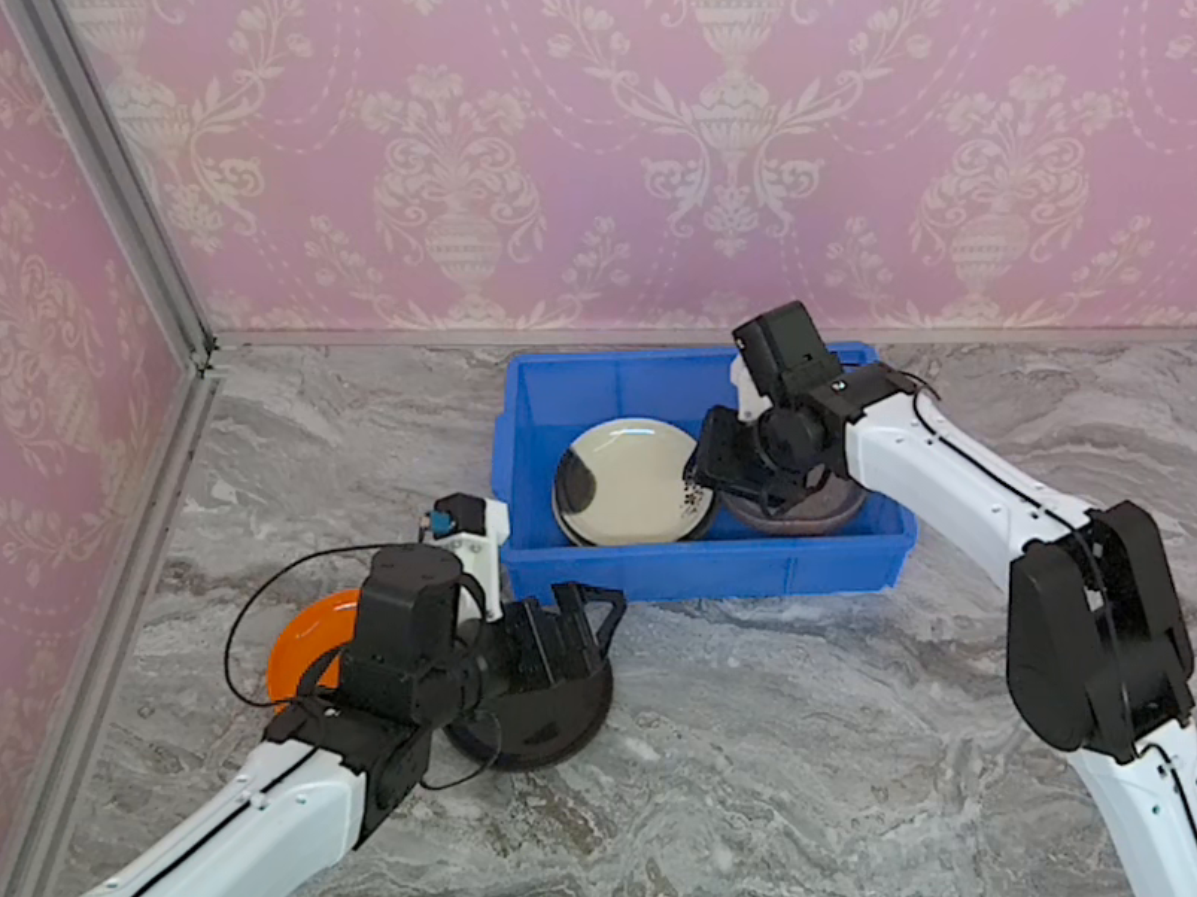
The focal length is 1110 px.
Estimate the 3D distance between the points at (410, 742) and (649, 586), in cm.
40.4
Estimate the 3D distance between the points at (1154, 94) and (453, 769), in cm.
87.7
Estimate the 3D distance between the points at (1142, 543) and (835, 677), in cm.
39.4
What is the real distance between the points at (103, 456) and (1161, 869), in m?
0.989
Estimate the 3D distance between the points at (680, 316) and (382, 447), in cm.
36.0
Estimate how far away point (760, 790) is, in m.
0.912
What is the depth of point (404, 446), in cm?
114.7
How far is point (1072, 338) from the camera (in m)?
1.258
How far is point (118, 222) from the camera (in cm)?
110.8
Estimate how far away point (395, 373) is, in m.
1.209
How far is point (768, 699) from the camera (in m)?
0.961
